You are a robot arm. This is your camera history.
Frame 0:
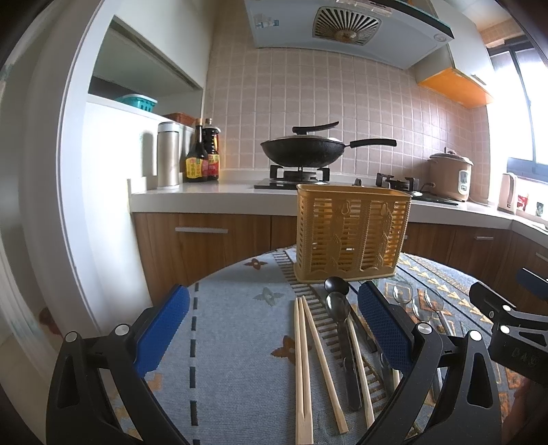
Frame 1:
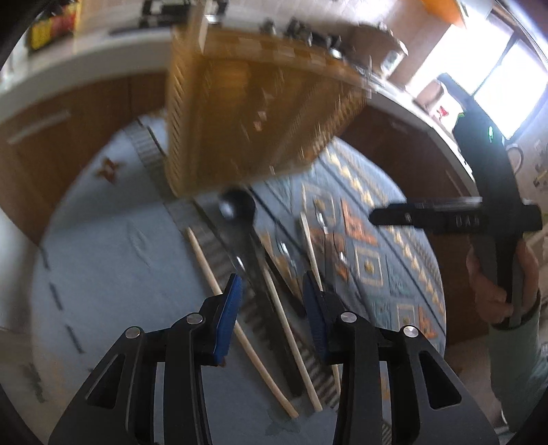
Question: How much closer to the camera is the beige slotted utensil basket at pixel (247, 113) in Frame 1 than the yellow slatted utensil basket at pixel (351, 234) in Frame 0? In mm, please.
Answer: 163

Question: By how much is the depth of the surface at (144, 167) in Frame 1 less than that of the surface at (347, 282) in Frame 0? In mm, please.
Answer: 104

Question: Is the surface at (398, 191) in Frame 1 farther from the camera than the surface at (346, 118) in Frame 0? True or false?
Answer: false

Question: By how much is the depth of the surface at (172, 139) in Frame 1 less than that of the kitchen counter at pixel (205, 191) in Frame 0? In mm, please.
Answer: 332

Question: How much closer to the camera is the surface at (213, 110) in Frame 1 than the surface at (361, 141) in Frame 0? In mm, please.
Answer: 533

